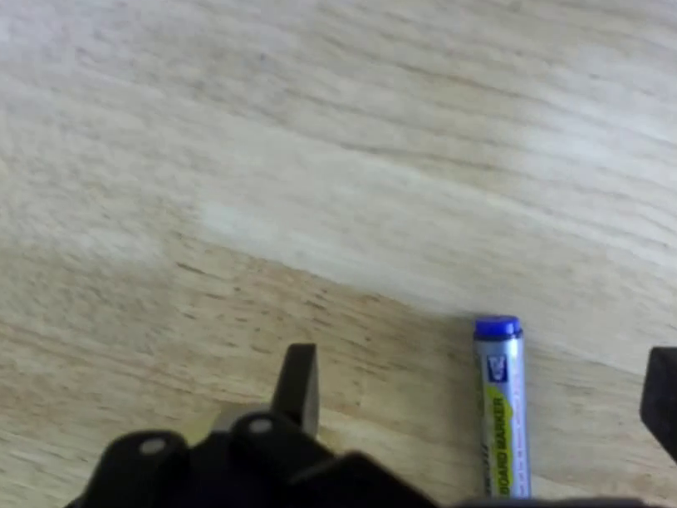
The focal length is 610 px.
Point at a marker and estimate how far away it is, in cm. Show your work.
Pixel: (503, 411)
Edge pixels: (481, 408), (525, 405)
Span in the image = sqrt((525 - 481)**2 + (408 - 405)**2) = 44 px
Real span ~ 1.7 cm
Distance = focal length * real span / span in the image = 610 * 1.7 / 44 = 23.6 cm
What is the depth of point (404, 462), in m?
0.252
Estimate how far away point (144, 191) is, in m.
0.244
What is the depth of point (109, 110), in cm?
24.1
